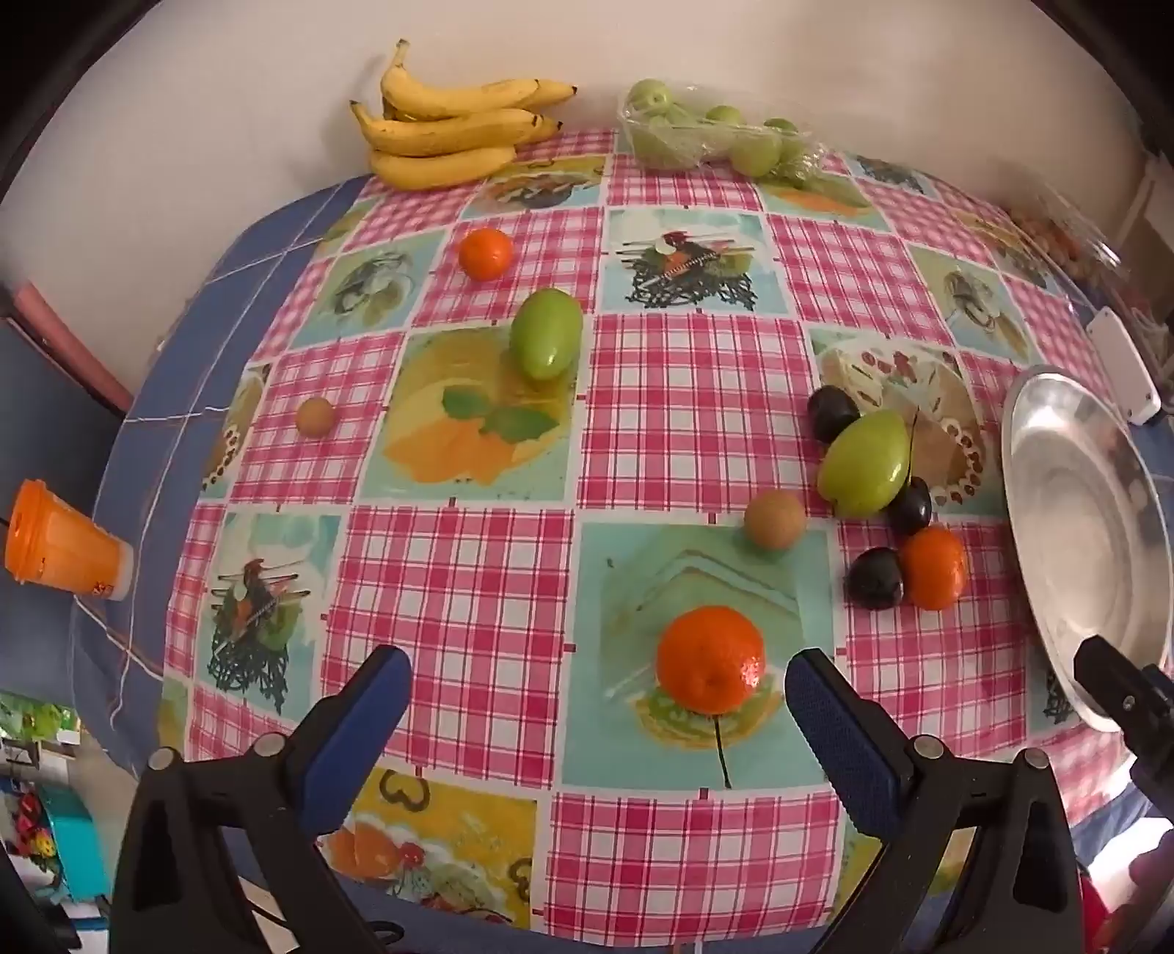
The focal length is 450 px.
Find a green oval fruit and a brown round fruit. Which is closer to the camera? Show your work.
Green oval fruit: at (548, 323), depth ≈ 20.8 cm
Brown round fruit: at (776, 518), depth ≈ 17.4 cm
Comparison: 17.4 < 20.8
Answer: brown round fruit
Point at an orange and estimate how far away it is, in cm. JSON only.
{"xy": [711, 654], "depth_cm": 14.6}
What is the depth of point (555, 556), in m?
0.198
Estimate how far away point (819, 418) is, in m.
0.192
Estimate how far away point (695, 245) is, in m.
0.264
